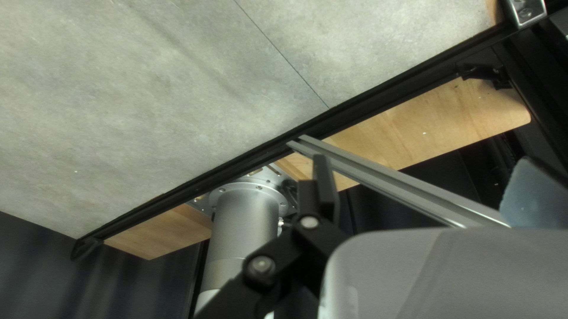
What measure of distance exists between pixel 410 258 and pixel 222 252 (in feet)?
1.194

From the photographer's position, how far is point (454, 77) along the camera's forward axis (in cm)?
29.5

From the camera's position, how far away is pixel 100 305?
64.1 cm

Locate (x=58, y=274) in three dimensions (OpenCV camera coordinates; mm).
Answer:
(-423, 214, 602)

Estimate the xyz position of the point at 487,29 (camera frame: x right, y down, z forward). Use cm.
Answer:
(17.6, -11.3, 27.2)

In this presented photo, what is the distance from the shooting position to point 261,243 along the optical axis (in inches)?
16.80

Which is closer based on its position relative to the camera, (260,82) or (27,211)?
(260,82)

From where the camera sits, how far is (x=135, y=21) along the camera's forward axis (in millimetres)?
282

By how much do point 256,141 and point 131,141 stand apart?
0.163 meters

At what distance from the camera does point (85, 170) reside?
46.6cm

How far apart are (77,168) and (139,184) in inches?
3.45

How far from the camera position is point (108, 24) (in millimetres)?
285

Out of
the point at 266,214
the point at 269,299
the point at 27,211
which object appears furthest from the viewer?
the point at 27,211

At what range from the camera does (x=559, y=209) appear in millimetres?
106

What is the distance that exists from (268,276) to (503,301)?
6.0cm

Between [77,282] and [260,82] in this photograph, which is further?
[77,282]

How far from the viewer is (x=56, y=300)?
1.921 ft

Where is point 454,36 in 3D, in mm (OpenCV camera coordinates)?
(151, -109, 278)

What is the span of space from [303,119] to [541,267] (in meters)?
0.304

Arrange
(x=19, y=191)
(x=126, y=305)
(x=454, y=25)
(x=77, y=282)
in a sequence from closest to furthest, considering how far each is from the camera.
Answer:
(x=454, y=25) → (x=19, y=191) → (x=77, y=282) → (x=126, y=305)

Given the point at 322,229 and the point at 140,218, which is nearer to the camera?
the point at 322,229

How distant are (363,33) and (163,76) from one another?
7.93 inches

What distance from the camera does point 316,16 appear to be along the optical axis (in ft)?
0.890
